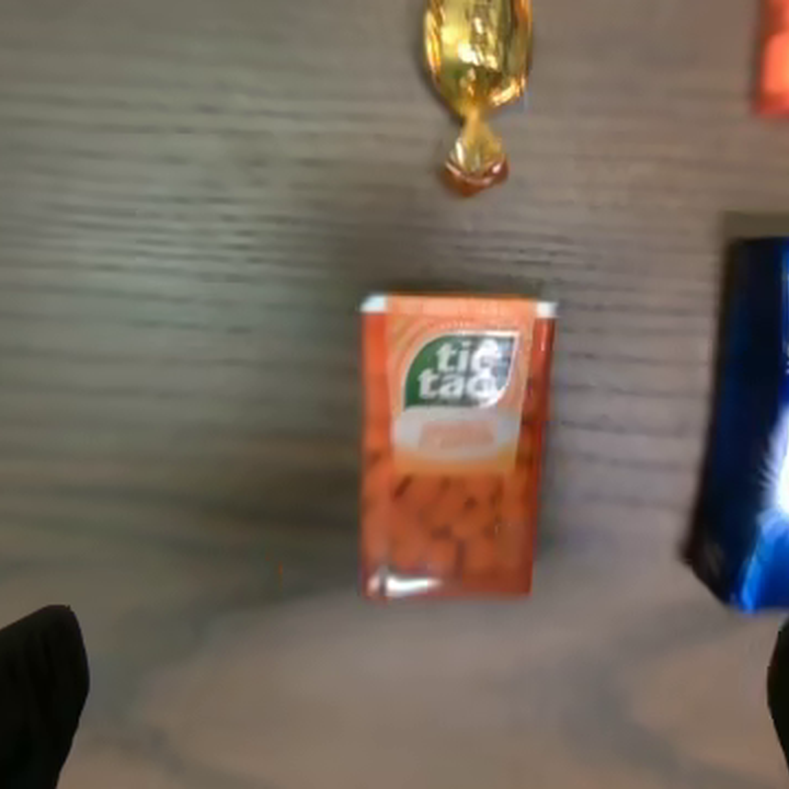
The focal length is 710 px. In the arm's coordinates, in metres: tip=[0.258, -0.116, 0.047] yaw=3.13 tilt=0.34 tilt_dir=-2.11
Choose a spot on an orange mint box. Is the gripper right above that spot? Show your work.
Orange mint box: pixel (456, 448)
Spot straight below the gripper: (390, 545)
Error right in the picture ~ 0.012 m
Error up in the picture ~ 0.019 m
Picture right, in the arm's axes = (cos(yaw), sin(yaw)) = (cos(3.13), sin(3.13)) = (-1.000, 0.012)
Picture up, in the arm's axes = (-sin(yaw), cos(yaw)) = (-0.012, -1.000)
Move = error right * picture right + error up * picture up = 0.012 * (-1.000, 0.012) + 0.019 * (-0.012, -1.000) = (-0.012, -0.019) m
Goal = tip + move = (0.258, -0.116) + (-0.012, -0.019) = (0.246, -0.135) m
Length of the move = sqrt((-0.012)**2 + (-0.019)**2) = 0.022 m
Lined up (within 0.02 m)? 0.022 >= 0.02, so no
